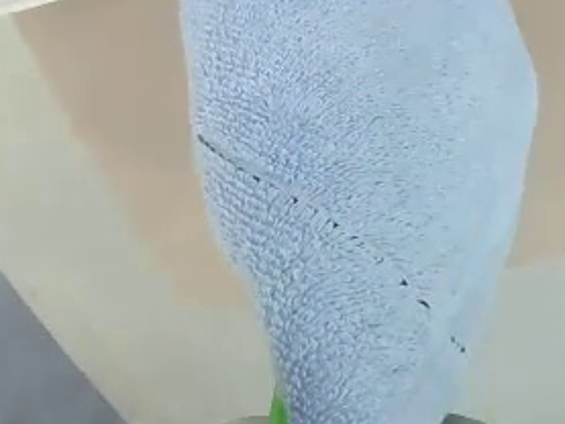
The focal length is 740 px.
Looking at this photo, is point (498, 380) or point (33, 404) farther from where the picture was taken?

point (33, 404)

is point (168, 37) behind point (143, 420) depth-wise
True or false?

false

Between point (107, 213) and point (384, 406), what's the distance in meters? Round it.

1.8 metres

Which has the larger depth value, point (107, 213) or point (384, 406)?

point (107, 213)

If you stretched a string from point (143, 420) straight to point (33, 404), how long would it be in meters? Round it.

0.4 metres

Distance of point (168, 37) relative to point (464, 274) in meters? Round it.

0.4 metres

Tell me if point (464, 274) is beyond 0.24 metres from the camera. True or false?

false

